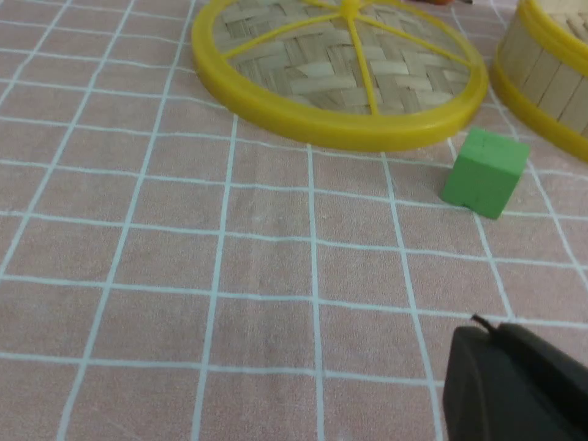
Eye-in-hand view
the spot at pixel (106,41) depth = 40.9 cm
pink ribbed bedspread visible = No
lid in frame = Yes
